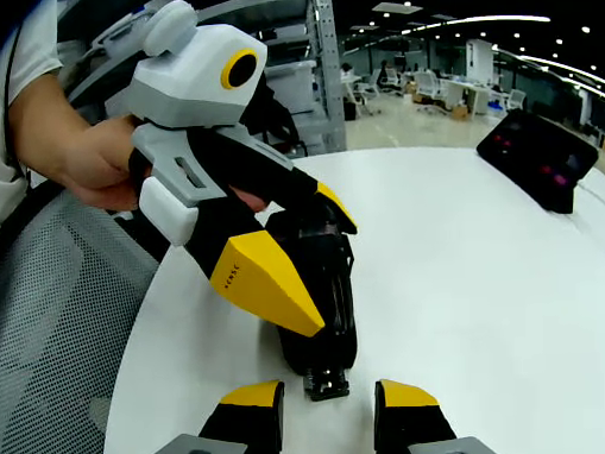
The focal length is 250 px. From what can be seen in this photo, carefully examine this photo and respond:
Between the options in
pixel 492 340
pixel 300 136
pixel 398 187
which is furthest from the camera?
pixel 300 136

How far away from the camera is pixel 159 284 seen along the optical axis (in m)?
0.247

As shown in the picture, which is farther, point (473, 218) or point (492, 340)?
point (473, 218)

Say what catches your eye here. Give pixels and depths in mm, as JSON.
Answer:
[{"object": "black bottle", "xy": [338, 313], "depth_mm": 120}]

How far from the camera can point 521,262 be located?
0.180 meters

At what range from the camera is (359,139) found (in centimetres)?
266.8

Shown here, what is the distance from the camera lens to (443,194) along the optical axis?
0.291 meters

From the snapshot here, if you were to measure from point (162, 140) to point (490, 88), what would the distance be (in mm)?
4911

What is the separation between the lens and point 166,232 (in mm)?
95

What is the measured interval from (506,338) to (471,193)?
0.220 m

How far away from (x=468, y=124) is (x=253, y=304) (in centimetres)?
414.0

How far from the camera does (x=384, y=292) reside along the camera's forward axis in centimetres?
18.9

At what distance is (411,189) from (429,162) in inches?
4.42

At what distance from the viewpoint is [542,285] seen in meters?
0.151

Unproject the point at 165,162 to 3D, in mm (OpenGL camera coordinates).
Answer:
(-61, 30, -98)

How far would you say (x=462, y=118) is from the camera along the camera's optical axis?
3173 mm

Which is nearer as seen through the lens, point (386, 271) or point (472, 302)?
point (472, 302)

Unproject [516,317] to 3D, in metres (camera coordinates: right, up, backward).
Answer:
(0.171, -0.068, -0.138)
